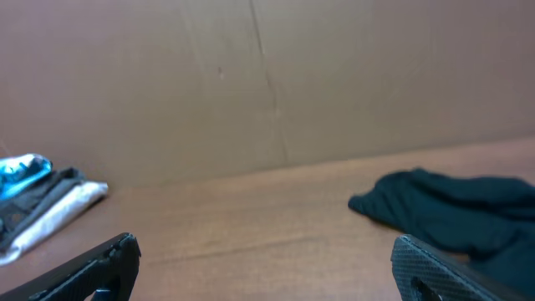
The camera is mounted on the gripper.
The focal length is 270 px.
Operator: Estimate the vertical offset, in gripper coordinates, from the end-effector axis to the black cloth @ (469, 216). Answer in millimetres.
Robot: 153 down
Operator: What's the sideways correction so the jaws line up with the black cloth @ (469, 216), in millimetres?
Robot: 265 to the right
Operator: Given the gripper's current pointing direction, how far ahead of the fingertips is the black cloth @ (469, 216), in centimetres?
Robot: 21.2
